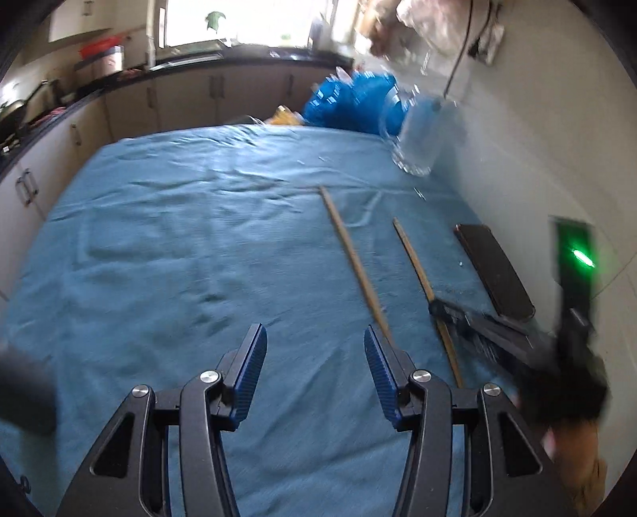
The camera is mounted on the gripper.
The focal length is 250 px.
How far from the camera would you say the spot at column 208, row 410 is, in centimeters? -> 6.0 cm.
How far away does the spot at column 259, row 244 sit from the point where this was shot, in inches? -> 9.2 in.
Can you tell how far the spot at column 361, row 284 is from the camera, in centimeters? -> 22.3 cm.
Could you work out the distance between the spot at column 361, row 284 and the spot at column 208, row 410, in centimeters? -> 18.2 cm.
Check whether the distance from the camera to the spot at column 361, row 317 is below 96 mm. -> No.
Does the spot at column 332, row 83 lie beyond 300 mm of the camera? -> Yes.
